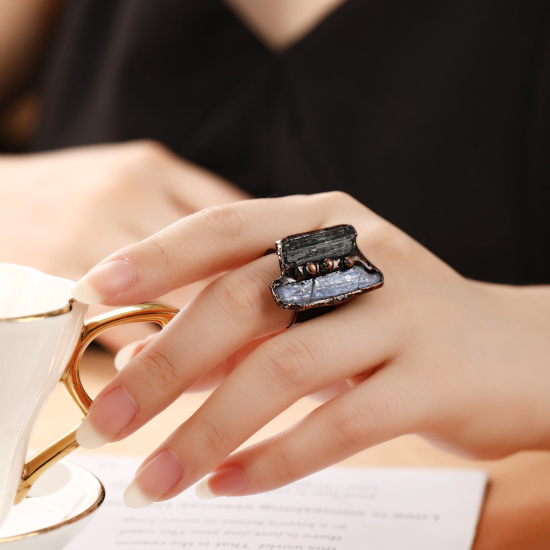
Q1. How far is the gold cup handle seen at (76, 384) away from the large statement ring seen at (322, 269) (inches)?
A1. 3

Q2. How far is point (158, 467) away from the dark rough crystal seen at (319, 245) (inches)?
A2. 3

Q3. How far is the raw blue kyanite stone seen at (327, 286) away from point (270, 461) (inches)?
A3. 2

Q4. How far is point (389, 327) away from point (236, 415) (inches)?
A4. 2

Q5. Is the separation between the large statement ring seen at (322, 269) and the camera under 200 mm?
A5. No

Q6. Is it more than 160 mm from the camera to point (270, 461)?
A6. Yes

